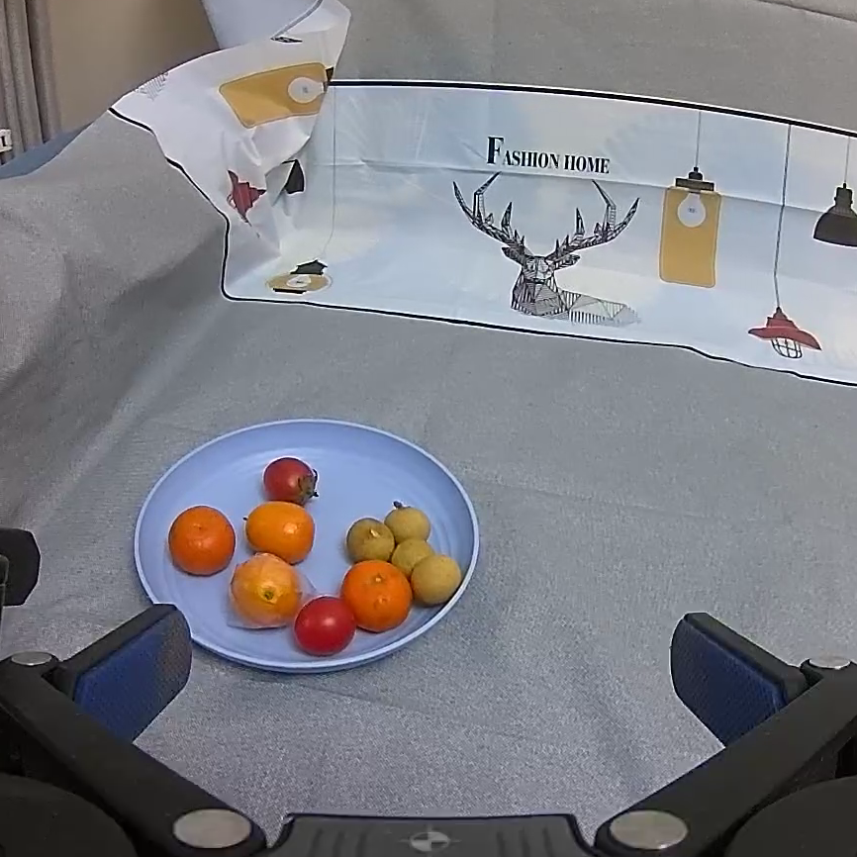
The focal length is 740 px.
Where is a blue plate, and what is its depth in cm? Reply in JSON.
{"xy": [370, 469], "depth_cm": 46.5}
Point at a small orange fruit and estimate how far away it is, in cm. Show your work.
Pixel: (277, 527)
Edge pixels: (247, 517), (312, 540)
Apparent span = sqrt((312 - 247)^2 + (540 - 517)^2) = 69 px
True span ≈ 3.8 cm
Depth = focal length * true span / apparent span = 740 * 3.8 / 69 = 40.8 cm
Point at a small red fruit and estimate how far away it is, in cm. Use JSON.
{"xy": [288, 478], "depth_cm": 43.0}
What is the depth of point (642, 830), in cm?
5.7
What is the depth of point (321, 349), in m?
0.593
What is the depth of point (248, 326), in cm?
62.1
